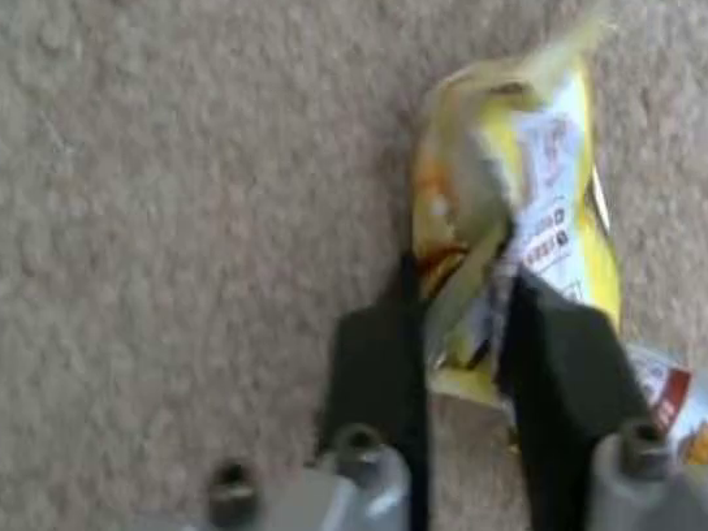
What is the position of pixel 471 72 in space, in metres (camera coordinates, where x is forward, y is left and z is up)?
(0.122, -0.023, 0.028)

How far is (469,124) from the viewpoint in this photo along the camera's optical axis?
0.115 m

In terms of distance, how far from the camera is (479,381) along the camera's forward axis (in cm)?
11.4

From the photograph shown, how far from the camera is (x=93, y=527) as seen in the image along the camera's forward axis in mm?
101

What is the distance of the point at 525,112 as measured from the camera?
117mm

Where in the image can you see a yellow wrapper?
(522, 204)

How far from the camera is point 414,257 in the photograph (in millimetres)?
117

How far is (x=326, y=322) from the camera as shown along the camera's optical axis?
11.4 cm

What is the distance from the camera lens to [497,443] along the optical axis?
0.410ft

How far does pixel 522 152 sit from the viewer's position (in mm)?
116
